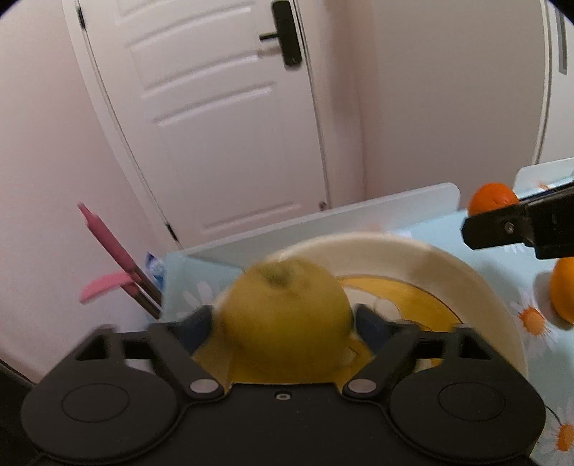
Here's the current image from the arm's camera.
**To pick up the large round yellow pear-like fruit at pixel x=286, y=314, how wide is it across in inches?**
2.6 inches.

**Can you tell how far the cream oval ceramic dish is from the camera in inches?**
7.0 inches.

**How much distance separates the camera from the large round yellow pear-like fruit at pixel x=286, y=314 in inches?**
4.7 inches.

